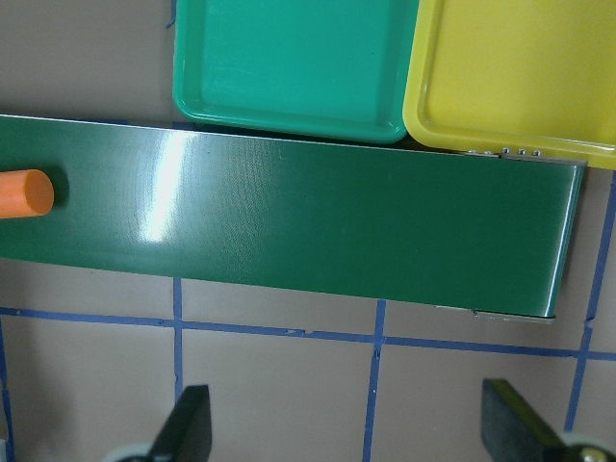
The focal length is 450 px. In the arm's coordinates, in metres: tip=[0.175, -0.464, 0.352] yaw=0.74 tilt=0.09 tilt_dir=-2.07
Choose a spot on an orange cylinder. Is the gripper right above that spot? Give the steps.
Orange cylinder: at (26, 190)
Spot straight below the gripper: (346, 249)
Error right in the picture ≈ -0.301 m
Error up in the picture ≈ 0.065 m
Picture right, in the arm's axes = (cos(yaw), sin(yaw)) = (cos(0.74), sin(0.74)) = (0.738, 0.674)
Picture up, in the arm's axes = (-sin(yaw), cos(yaw)) = (-0.674, 0.738)
Move = error right × picture right + error up × picture up = -0.301 × (0.738, 0.674) + 0.065 × (-0.674, 0.738) = (-0.266, -0.155) m
Target = tip + move = (0.175, -0.464) + (-0.266, -0.155) = (-0.091, -0.619) m
Distance to move = √((-0.266)² + (-0.155)²) = 0.308 m
Lined up (within 0.02 m)? 0.308 ≥ 0.02, so no
